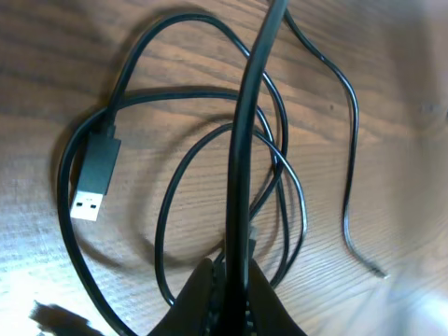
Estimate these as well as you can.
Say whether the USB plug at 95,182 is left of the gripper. yes
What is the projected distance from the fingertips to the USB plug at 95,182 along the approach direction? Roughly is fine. I'd say 5 centimeters.
